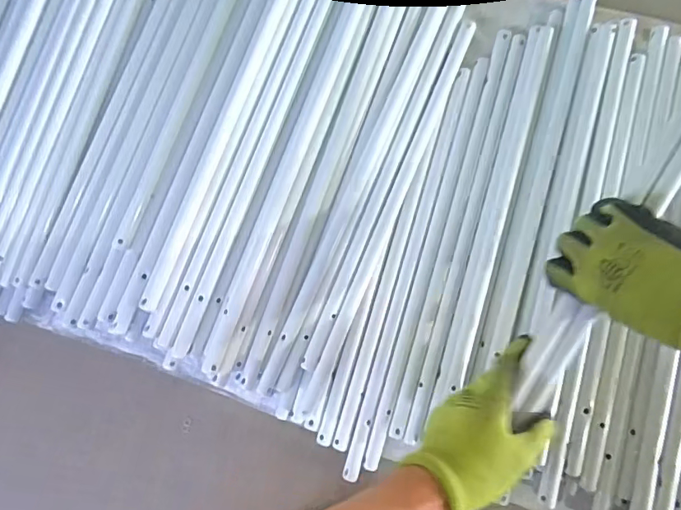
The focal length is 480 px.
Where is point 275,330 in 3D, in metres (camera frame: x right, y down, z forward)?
(-0.066, 0.077, 0.492)

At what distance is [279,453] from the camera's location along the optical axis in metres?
0.50

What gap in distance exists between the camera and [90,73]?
1.865 feet

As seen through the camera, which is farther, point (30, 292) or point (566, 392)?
point (30, 292)

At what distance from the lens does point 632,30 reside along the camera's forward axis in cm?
50.3

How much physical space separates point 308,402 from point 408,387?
0.344ft

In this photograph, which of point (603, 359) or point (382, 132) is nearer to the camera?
point (603, 359)

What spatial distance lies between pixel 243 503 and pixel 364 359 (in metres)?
0.19

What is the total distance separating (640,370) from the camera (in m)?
0.45

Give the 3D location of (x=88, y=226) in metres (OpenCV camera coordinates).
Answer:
(-0.268, -0.030, 0.511)

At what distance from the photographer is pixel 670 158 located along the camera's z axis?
0.39 m

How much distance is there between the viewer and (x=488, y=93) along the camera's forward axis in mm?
540

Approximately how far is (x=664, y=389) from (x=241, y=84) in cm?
50.5

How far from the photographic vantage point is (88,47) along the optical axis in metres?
0.58

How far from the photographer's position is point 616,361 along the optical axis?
18.10 inches

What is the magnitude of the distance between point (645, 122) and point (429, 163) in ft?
0.72

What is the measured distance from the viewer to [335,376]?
503 mm

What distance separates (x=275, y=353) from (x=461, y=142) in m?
0.30

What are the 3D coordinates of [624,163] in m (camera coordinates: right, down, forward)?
(0.286, -0.092, 0.484)

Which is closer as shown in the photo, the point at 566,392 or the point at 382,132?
the point at 566,392

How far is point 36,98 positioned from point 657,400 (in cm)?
73.5
